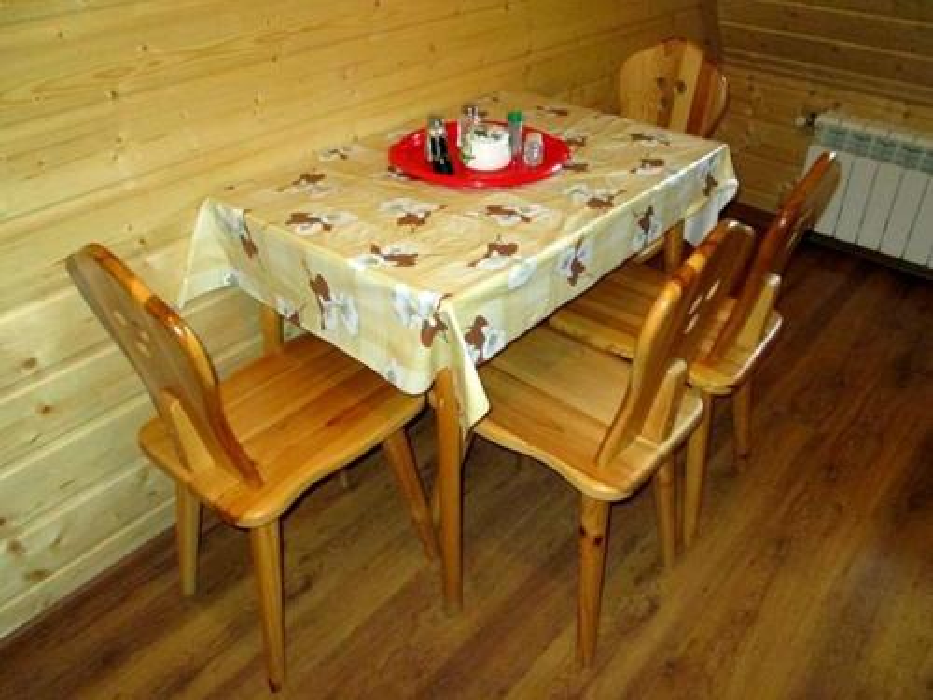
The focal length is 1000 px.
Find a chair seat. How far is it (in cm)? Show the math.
Pixel: (290, 426)
Edges: (174, 475), (390, 385)
Apparent span = sqrt((390 - 174)**2 + (475 - 385)**2) = 234 px
True span ~ 44.4 cm
Depth = focal length * true span / apparent span = 1000 * 44.4 / 234 = 189.7 cm
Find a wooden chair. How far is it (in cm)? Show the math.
Pixel: (614, 409)
Edges: (581, 659), (719, 226)
Apparent span = sqrt((719 - 581)**2 + (659 - 226)**2) = 454 px
True span ~ 82.9 cm
Depth = focal length * true span / apparent span = 1000 * 82.9 / 454 = 182.6 cm
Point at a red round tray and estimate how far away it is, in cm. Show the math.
Pixel: (467, 176)
Edges: (389, 159), (562, 165)
Apparent span = sqrt((562 - 389)**2 + (165 - 159)**2) = 173 px
True span ~ 35.9 cm
Depth = focal length * true span / apparent span = 1000 * 35.9 / 173 = 207.5 cm
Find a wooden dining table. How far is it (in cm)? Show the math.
Pixel: (452, 251)
Edges: (178, 301), (732, 183)
Apparent span = sqrt((732 - 178)**2 + (301 - 183)**2) = 566 px
True span ~ 104.8 cm
Depth = focal length * true span / apparent span = 1000 * 104.8 / 566 = 185.2 cm
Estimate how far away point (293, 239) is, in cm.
179.4
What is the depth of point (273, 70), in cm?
200.9
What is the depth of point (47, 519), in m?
2.010
